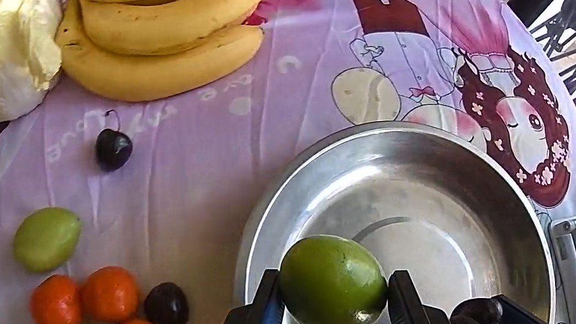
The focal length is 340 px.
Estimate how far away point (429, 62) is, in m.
0.313
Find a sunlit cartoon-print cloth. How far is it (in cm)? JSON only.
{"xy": [363, 41], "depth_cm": 30.1}
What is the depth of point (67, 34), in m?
0.167
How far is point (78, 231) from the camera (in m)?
0.169
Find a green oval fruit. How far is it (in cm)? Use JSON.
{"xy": [333, 286], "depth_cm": 10.3}
